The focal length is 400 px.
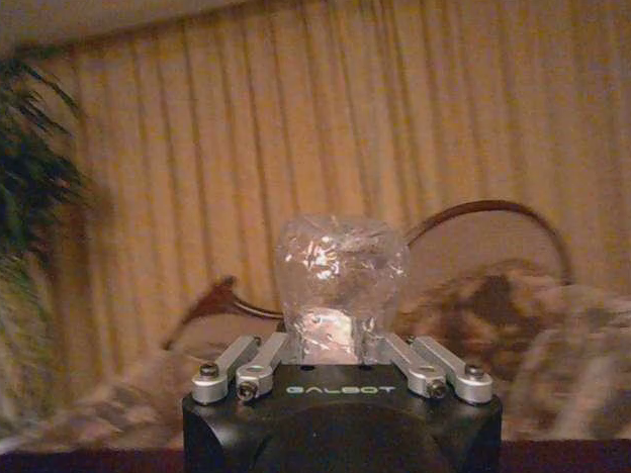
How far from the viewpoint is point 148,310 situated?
2195mm

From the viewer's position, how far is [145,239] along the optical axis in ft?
7.158

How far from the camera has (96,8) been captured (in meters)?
1.873

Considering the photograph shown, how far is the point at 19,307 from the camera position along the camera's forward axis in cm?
160.4

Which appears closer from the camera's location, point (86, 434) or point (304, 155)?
point (86, 434)

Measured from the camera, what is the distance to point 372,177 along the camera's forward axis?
1989mm

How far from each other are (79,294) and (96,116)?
101.9 cm

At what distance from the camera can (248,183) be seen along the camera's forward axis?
209.0 centimetres

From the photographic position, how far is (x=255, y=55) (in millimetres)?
2065

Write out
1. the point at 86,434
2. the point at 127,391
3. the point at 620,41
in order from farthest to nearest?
the point at 620,41, the point at 127,391, the point at 86,434

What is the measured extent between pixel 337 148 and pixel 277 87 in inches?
17.78

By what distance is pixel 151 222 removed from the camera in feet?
7.125

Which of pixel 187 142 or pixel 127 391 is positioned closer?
pixel 127 391

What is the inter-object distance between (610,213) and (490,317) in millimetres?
1121

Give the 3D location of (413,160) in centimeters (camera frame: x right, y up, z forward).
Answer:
(48.1, 37.8, 196.3)

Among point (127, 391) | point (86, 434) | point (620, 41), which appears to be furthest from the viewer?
point (620, 41)

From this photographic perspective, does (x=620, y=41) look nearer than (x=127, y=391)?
No

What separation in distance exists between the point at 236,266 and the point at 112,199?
807 mm

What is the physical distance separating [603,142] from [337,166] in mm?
1243

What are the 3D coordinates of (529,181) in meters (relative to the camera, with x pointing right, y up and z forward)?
(1.026, 0.265, 1.908)

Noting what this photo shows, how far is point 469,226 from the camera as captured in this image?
1466 millimetres

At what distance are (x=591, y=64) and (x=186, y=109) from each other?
199.9cm

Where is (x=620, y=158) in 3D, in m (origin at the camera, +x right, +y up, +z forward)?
(1.410, 0.363, 1.843)
